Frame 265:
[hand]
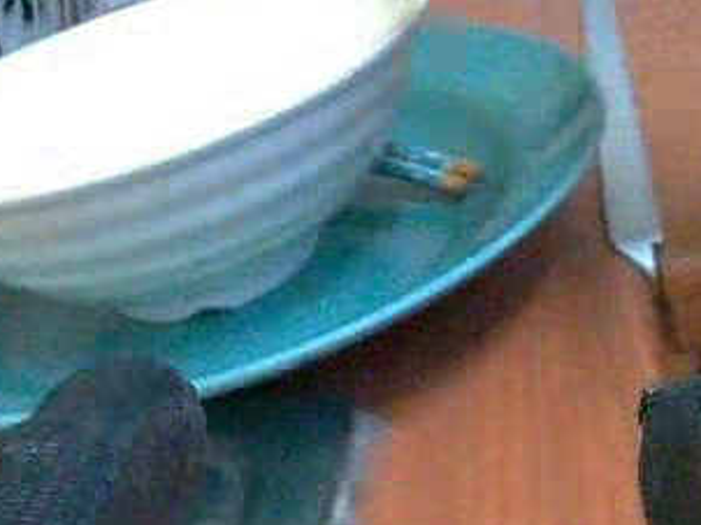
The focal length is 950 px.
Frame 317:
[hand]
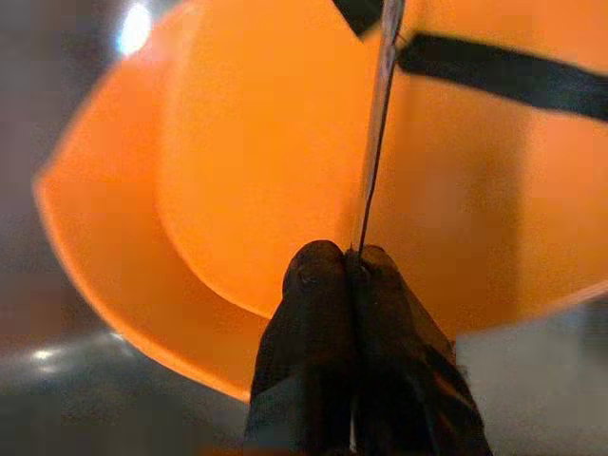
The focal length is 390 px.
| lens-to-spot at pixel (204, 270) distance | 19.0 cm |
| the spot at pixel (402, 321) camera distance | 6.5 cm |
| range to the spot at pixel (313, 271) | 7.8 cm |
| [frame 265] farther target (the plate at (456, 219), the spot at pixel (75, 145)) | The spot at pixel (75, 145) |
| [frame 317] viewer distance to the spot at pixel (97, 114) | 19.9 cm |
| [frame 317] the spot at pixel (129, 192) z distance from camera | 19.9 cm |
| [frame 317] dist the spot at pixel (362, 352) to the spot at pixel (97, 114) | 19.9 cm |
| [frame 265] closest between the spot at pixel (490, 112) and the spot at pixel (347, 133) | The spot at pixel (347, 133) |
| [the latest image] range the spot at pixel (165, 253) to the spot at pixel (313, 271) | 13.6 cm |
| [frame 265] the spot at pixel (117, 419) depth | 8.3 cm |
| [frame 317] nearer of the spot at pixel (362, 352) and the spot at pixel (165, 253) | The spot at pixel (362, 352) |
